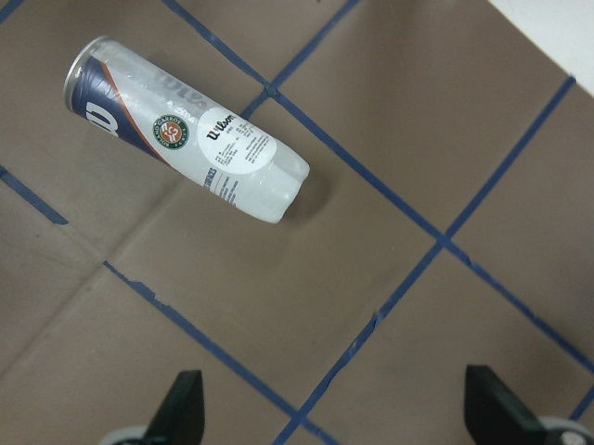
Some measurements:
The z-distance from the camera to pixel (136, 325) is forty-three centimetres.
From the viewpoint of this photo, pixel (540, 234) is forty-seven centimetres away.
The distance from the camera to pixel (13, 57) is forty-two centimetres.
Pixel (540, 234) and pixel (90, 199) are forty-seven centimetres apart.
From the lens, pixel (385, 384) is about forty-five centimetres away.
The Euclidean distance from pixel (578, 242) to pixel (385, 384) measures twenty-six centimetres.
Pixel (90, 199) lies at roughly forty-three centimetres from the camera.
